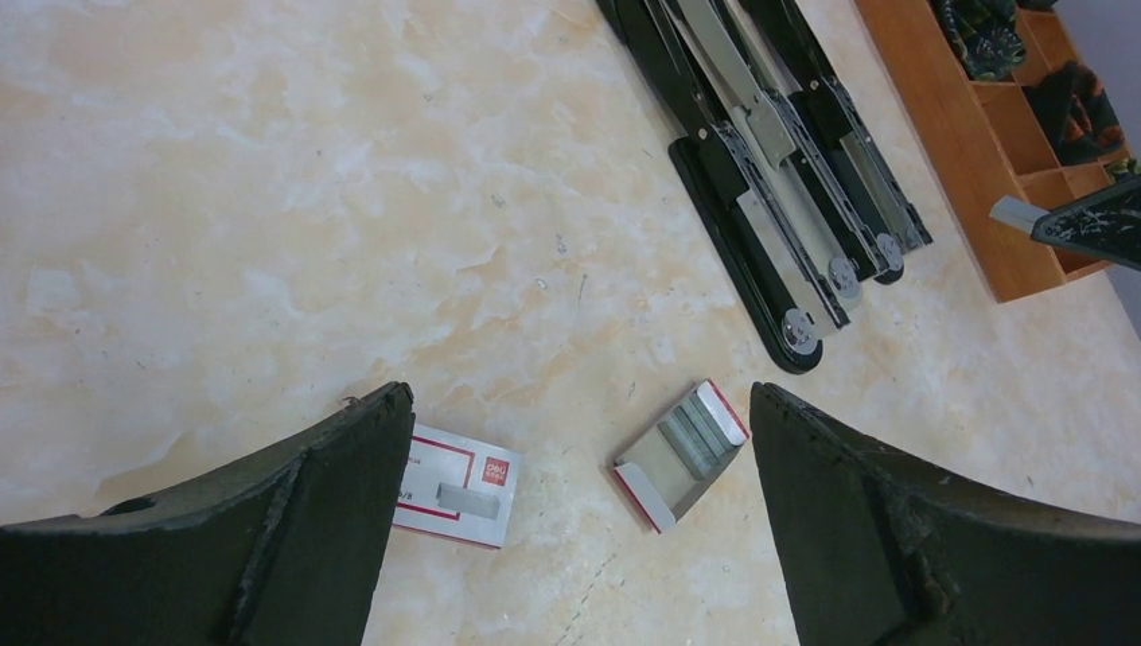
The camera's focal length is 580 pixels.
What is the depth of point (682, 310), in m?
0.32
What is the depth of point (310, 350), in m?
0.23
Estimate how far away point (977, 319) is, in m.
0.45
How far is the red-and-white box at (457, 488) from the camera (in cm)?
21.8
